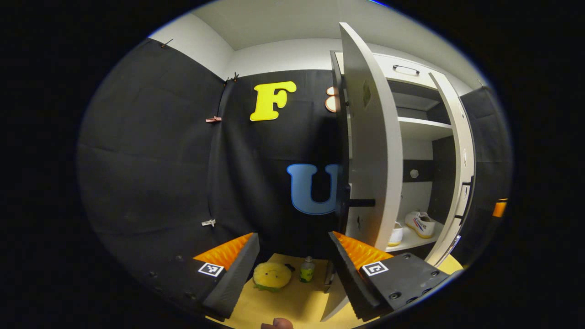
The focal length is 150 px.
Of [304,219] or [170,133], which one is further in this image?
[304,219]

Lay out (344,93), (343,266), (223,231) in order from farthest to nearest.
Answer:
1. (223,231)
2. (344,93)
3. (343,266)

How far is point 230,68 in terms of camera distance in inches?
39.63

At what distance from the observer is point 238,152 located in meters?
0.83

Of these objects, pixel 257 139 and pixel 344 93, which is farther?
pixel 257 139

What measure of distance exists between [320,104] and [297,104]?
0.467 ft

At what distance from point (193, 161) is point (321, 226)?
0.85 m

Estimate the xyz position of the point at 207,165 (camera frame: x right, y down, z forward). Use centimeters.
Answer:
(-51.5, -0.5, 78.3)

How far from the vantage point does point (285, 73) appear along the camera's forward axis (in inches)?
34.29

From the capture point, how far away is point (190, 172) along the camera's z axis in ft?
2.15

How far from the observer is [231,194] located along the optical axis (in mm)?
823

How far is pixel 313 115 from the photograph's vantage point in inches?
32.28

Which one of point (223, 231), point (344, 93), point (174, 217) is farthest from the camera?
point (223, 231)

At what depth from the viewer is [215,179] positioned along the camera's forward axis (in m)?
0.79

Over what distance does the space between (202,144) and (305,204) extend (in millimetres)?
730

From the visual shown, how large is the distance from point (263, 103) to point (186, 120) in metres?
0.51

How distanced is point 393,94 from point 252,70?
1.09 metres

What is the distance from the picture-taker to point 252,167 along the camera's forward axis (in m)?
0.85

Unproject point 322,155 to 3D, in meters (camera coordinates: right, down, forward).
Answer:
(0.173, -0.065, 0.803)

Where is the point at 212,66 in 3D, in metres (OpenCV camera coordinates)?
(-0.655, -0.936, 0.794)

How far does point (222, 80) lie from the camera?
864 millimetres

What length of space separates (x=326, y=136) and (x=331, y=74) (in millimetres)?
531

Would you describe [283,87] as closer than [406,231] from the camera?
No
